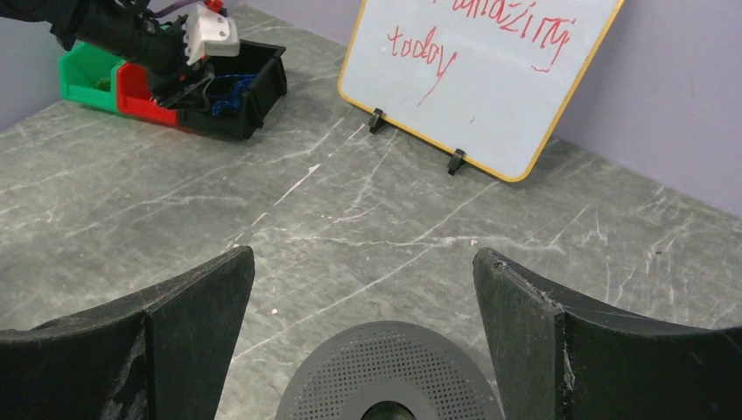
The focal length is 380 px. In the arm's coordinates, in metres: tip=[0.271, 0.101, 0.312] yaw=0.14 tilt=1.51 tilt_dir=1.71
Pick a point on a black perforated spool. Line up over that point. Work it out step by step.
Black perforated spool: pixel (388, 360)
Where the gripper would land: (378, 388)
Error right in the picture ≈ 0.008 m
Error up in the picture ≈ 0.024 m
Picture right, in the arm's axes = (cos(yaw), sin(yaw)) = (cos(0.14), sin(0.14)) = (0.990, 0.140)
Picture up, in the arm's axes = (-sin(yaw), cos(yaw)) = (-0.140, 0.990)
Move = error right × picture right + error up × picture up = 0.008 × (0.990, 0.140) + 0.024 × (-0.140, 0.990) = (0.005, 0.025) m
Target = tip + move = (0.271, 0.101) + (0.005, 0.025) = (0.276, 0.126) m
Distance to move = √(0.005² + 0.025²) = 0.025 m
Lined up before moving (within 0.02 m)? 0.025 ≥ 0.02, so no
